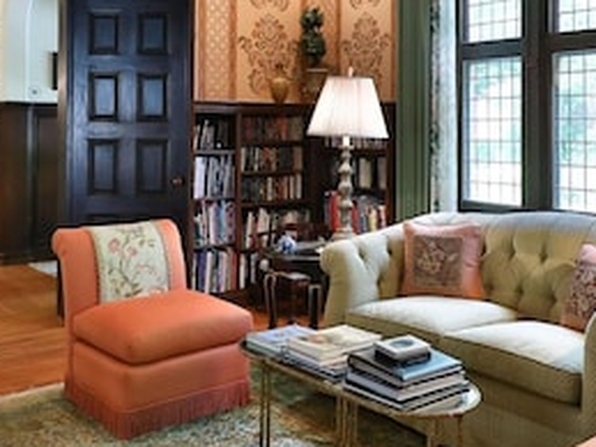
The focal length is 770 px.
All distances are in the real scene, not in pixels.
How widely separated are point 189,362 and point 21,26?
5291mm

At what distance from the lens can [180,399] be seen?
3.42 meters

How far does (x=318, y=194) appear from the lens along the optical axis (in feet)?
19.2

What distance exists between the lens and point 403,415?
7.67 ft

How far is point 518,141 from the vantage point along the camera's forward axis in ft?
15.7

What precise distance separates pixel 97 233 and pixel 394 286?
1510 millimetres

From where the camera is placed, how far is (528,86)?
4.60m

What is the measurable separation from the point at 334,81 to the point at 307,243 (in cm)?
105

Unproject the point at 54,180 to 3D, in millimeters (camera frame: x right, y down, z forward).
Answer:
(-2461, -446, 7969)

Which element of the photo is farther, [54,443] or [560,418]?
[54,443]

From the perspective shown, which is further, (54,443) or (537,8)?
(537,8)

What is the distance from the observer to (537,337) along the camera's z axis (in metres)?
3.03

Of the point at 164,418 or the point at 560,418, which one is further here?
the point at 164,418

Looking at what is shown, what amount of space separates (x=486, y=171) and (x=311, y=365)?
2.76 meters

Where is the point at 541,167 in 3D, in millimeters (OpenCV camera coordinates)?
(1463, -340, 4552)

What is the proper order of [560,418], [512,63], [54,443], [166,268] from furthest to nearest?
[512,63] → [166,268] → [54,443] → [560,418]

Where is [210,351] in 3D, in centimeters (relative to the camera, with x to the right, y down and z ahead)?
(-38, 56, 351)

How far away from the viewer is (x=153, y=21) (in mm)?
5076

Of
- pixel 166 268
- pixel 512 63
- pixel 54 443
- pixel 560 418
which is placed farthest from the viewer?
pixel 512 63

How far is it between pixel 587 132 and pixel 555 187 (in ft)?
1.25

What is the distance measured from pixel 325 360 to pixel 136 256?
155 cm

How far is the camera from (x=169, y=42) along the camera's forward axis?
5092mm

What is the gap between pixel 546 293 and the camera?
3.56m
